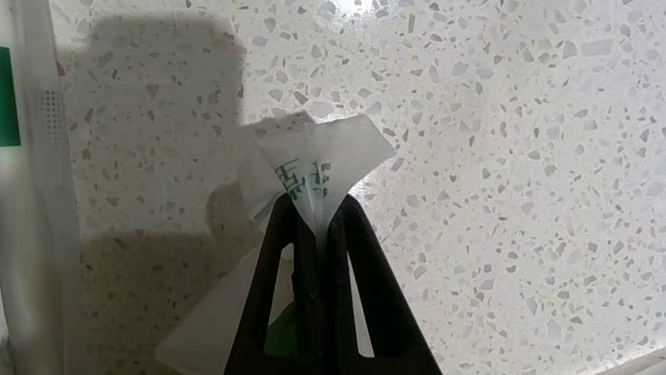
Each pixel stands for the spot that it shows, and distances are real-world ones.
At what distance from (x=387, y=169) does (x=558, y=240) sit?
0.234ft

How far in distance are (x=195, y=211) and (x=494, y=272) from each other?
0.112 m

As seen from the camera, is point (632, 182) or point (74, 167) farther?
point (632, 182)

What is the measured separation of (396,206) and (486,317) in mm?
56

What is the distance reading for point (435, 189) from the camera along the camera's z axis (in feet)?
0.606

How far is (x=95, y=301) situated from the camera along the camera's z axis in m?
0.167

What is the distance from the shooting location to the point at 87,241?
0.165 metres

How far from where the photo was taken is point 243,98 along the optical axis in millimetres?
170

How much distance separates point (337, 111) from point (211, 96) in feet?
0.143

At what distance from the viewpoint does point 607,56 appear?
0.626 feet

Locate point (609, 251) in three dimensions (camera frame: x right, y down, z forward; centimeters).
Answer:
(10.3, 2.5, 19.9)

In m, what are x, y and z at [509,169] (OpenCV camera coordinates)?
(0.062, -0.006, 0.189)

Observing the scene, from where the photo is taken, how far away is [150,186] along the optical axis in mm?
167

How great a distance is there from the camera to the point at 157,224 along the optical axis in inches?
6.64

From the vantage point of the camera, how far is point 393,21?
0.580 feet

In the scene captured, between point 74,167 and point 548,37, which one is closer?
point 74,167

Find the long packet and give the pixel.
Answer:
(14,252)

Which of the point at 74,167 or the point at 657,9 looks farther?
the point at 657,9

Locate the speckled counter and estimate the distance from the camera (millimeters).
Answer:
[548,175], 192 millimeters
